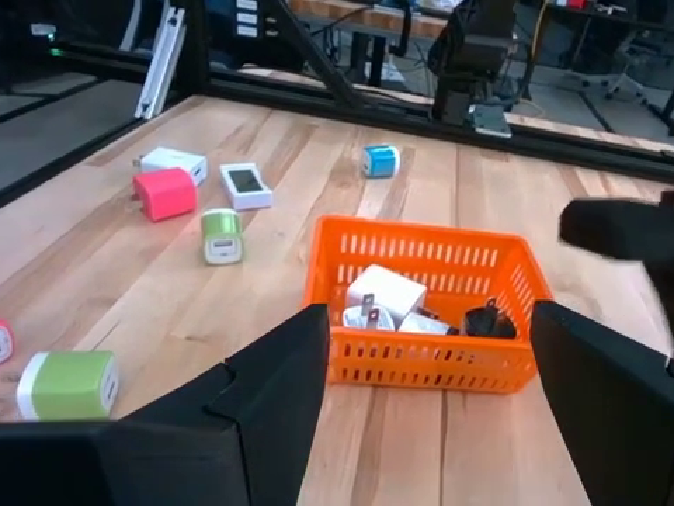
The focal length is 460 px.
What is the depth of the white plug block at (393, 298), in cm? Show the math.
Real size ≈ 4.6 cm
Endpoints: (353, 282), (417, 308)
Size in the image = √((417 - 353)² + (308 - 282)²) = 69 px
Depth = focal length × real size / size in the image = 460 × 4.6 / 69 = 30.7 cm
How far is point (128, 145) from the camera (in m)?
0.49
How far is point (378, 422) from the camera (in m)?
0.26
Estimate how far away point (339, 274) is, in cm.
33.7
